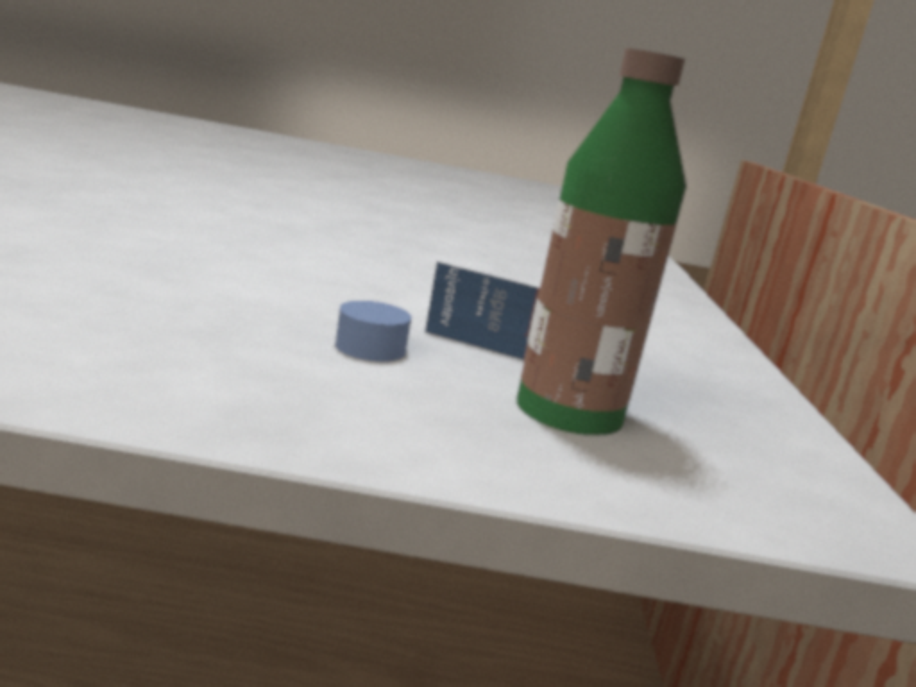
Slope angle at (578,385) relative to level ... 90 degrees
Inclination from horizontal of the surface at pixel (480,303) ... 90 degrees
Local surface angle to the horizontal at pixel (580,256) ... 90 degrees
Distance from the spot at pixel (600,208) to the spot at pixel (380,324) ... 14.9 centimeters
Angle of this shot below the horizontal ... 19 degrees
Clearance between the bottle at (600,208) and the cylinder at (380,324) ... 7.6 centimeters
